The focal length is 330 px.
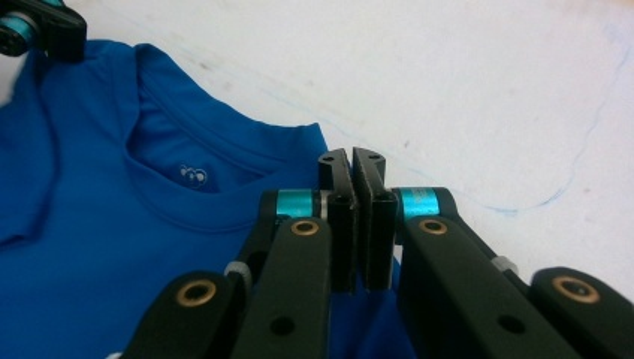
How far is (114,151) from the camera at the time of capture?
0.189m

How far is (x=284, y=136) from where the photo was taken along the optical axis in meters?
0.173

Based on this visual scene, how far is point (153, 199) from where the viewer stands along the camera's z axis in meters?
0.171

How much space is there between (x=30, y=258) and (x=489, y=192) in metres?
0.232

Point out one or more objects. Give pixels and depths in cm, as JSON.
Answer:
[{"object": "collar", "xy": [186, 195], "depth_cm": 16.7}]

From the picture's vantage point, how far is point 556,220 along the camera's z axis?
0.149 meters

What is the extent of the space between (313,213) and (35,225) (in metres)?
0.170

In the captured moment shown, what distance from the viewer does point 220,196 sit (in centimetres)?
16.5

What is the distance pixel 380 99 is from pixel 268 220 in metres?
0.143

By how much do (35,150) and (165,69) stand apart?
90mm

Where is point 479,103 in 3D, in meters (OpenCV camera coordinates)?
(0.097, -0.045, 0.193)

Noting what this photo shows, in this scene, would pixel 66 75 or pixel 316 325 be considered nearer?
pixel 316 325

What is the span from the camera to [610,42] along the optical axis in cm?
21.1

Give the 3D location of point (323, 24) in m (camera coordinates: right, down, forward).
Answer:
(0.006, -0.121, 0.254)

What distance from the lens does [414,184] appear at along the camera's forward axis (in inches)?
6.55

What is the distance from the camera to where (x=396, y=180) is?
0.169 metres

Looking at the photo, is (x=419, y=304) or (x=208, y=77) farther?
(x=208, y=77)

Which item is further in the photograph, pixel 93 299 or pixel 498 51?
pixel 498 51
